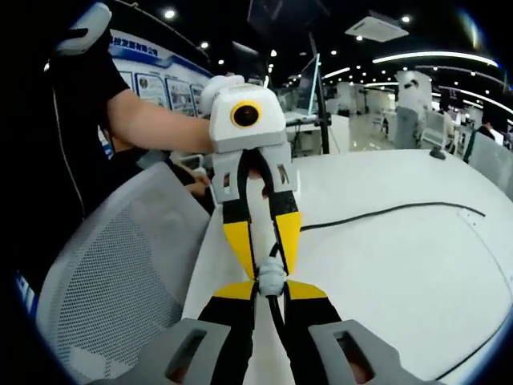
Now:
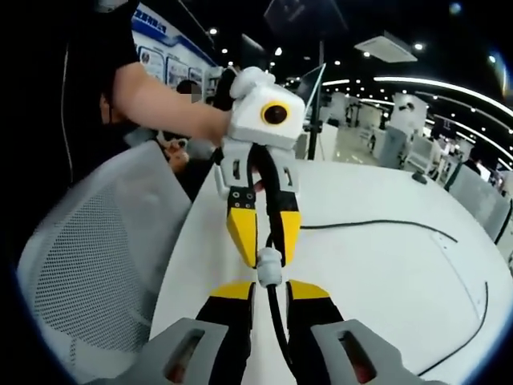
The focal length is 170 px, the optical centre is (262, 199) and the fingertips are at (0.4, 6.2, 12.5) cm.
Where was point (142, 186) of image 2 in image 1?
[160, 206]
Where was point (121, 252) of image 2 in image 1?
[146, 271]
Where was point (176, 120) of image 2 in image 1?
[174, 138]
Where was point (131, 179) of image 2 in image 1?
[148, 201]
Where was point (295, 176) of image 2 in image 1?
[292, 172]
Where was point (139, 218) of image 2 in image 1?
[163, 236]
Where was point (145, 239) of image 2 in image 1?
[170, 255]
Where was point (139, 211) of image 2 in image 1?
[161, 229]
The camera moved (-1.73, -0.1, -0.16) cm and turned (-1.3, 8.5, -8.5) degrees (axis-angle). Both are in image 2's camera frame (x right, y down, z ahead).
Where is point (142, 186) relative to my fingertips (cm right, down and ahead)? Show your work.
In image 1: (160, 206)
Lens distortion: too large to triangulate
Depth by eye ≈ 24.5 cm
Right of the camera ≈ -21.3 cm
Down from the camera ≈ -2.2 cm
From the fingertips = (right, down, depth) − fingertips = (-21.3, -2.2, 24.5) − (0.4, 6.2, 12.5) = (-21.7, -8.4, 12.0) cm
Between the fingers? no
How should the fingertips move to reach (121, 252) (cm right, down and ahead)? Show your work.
In image 1: (146, 271)
Lens distortion: too large to triangulate
Depth by eye ≈ 16.9 cm
Right of the camera ≈ -20.0 cm
Down from the camera ≈ 7.5 cm
From the fingertips = (right, down, depth) − fingertips = (-20.0, 7.5, 16.9) − (0.4, 6.2, 12.5) = (-20.4, 1.3, 4.4) cm
Between the fingers? no
